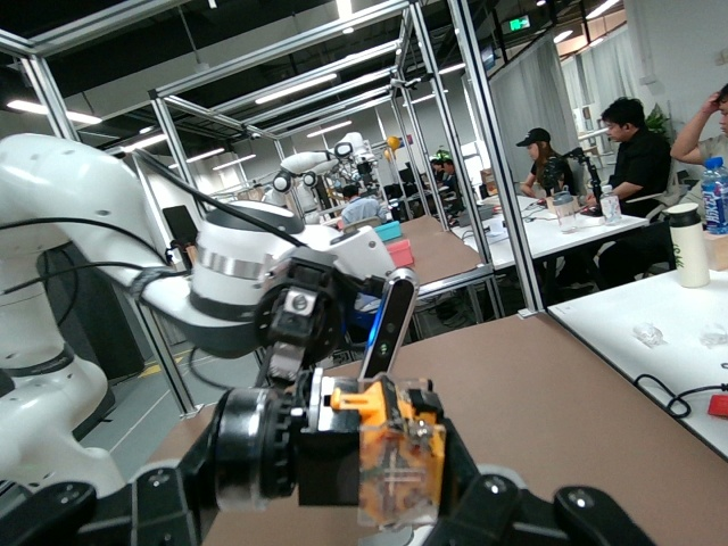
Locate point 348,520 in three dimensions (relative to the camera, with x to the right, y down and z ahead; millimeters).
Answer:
(-31, 424, 754)

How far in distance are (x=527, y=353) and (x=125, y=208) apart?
990 millimetres

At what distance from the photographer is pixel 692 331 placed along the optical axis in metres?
1.013

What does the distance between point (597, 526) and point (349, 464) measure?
6.2 centimetres

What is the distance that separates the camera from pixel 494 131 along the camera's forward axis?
1241 millimetres

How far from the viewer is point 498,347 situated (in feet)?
3.991

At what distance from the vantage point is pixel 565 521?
0.314ft

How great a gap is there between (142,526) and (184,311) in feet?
1.149

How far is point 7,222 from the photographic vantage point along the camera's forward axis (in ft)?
1.553

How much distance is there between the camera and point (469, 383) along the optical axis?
42.46 inches

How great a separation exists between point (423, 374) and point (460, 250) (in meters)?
1.400

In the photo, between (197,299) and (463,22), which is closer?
(197,299)

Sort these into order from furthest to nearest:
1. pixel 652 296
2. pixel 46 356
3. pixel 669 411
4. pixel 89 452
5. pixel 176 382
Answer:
pixel 176 382 > pixel 652 296 > pixel 669 411 > pixel 89 452 > pixel 46 356

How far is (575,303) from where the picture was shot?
135.6 centimetres

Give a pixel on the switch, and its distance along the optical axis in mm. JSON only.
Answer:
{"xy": [391, 455], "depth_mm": 122}

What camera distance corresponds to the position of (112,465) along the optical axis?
0.750 m

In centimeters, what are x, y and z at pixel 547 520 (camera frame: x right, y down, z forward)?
(4.0, 5.5, 9.7)
